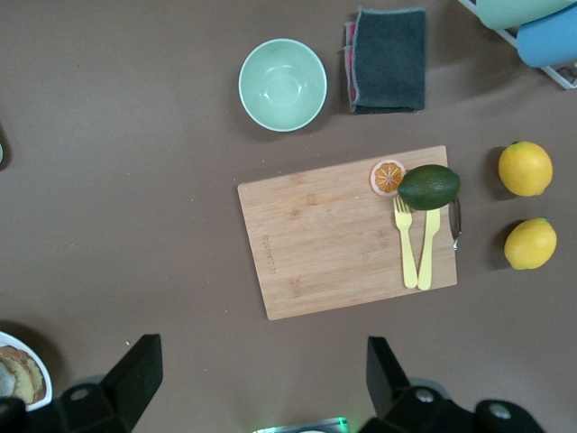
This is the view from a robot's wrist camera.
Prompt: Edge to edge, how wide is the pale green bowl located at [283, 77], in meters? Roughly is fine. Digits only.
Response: 0.12

